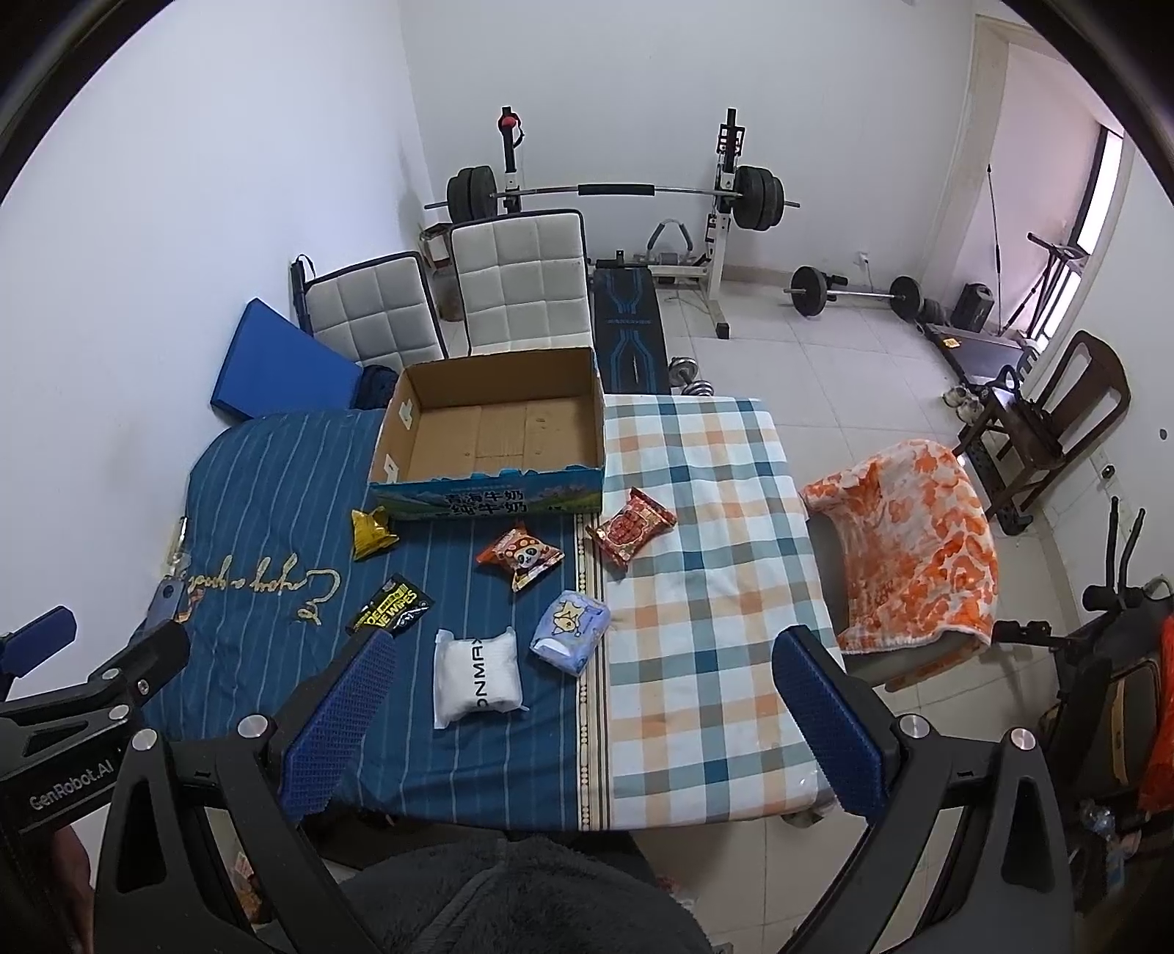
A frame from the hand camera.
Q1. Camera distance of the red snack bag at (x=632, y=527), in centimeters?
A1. 60 centimeters.

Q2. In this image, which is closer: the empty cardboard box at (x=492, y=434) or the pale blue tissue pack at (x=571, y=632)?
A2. The pale blue tissue pack.

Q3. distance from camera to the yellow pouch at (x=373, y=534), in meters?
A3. 0.60 meters.

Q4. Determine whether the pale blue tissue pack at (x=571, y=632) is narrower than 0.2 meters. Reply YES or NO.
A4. YES.

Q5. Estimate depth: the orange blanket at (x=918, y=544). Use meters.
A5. 0.56 meters.

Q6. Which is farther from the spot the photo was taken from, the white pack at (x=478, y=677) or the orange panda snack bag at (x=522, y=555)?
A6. The orange panda snack bag.

